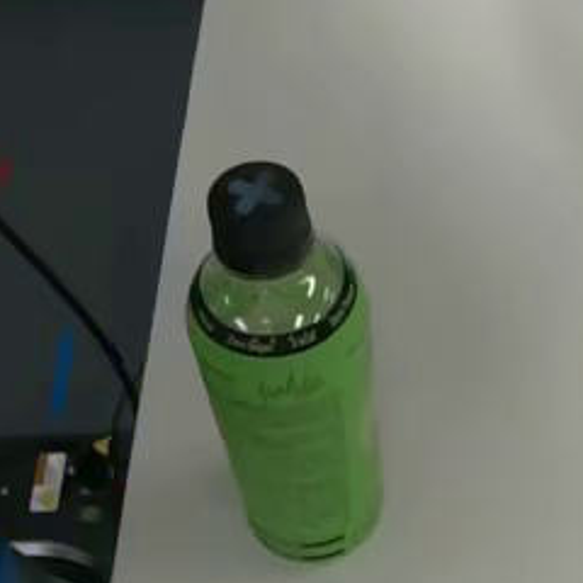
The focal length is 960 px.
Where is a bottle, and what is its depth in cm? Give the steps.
Location: (287, 382)
Edge pixels: (198, 367), (372, 354)
Size in the image = √((372 − 198)² + (367 − 354)²) = 174 px
Actual size ≈ 6.0 cm
Depth = focal length × actual size ÷ size in the image = 960 × 6.0 ÷ 174 = 33.1 cm
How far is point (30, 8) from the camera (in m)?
1.93
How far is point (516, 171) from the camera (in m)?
0.58
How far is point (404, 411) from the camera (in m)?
0.47
